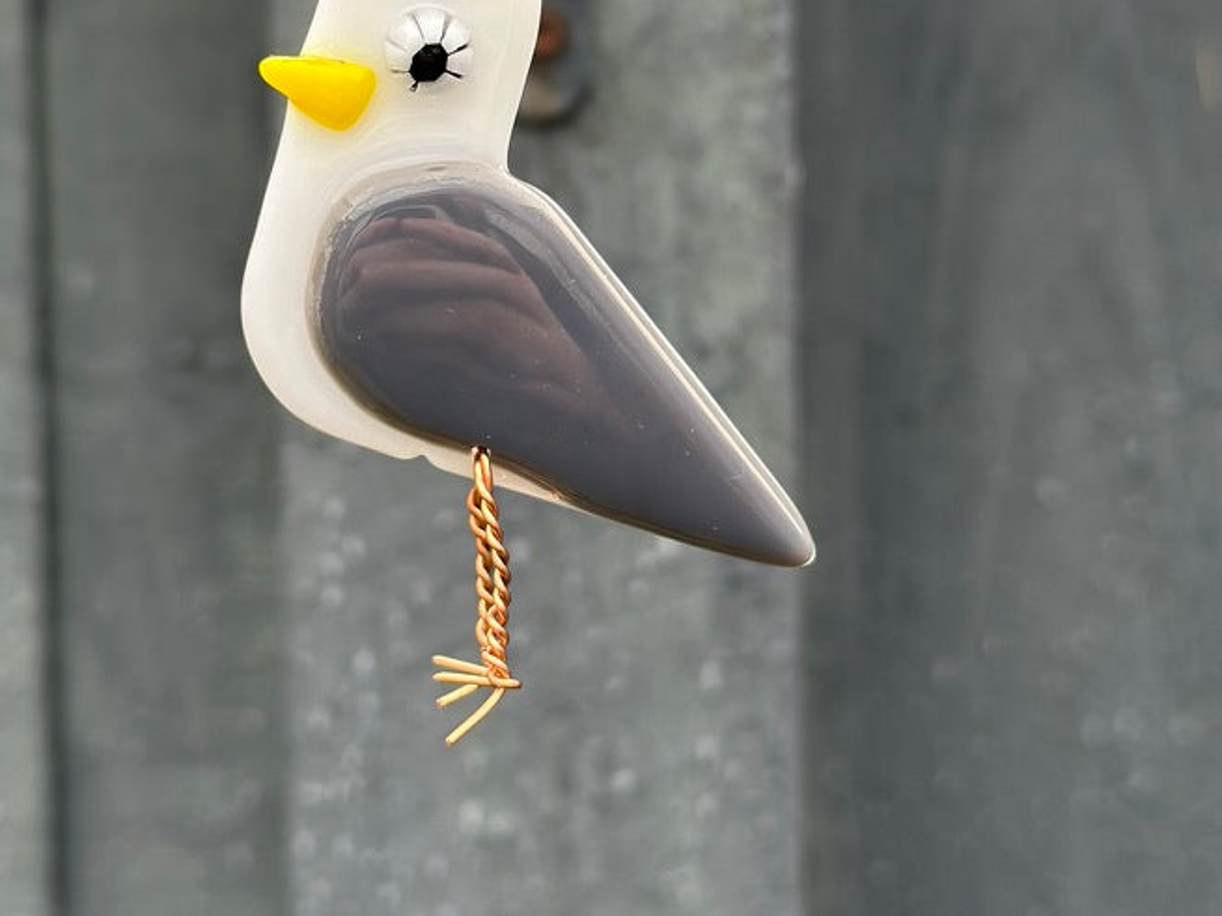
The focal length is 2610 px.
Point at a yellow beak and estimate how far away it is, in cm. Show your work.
Pixel: (321, 88)
Opposite edges: (258, 68), (368, 101)
Size in the image = sqrt((368 - 258)**2 + (101 - 68)**2) = 115 px
Actual size ~ 1.4 cm
Distance from the camera = focal length * actual size / size in the image = 2610 * 1.4 / 115 = 31.8 cm
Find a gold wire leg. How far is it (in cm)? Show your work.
Pixel: (487, 607)
Opposite edges: (463, 737), (487, 450)
Size in the image = sqrt((487 - 463)**2 + (737 - 450)**2) = 288 px
Actual size ~ 3.6 cm
Distance from the camera = focal length * actual size / size in the image = 2610 * 3.6 / 288 = 32.6 cm
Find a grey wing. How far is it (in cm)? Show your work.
Pixel: (534, 362)
Opposite edges: (340, 219), (810, 558)
Size in the image = sqrt((810 - 340)**2 + (558 - 219)**2) = 580 px
Actual size ~ 7.0 cm
Distance from the camera = focal length * actual size / size in the image = 2610 * 7.0 / 580 = 31.5 cm
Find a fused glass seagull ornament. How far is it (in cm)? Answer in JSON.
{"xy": [472, 258], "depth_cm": 31.7}
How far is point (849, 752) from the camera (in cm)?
41.7
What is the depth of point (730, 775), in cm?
38.5
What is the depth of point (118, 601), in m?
0.419
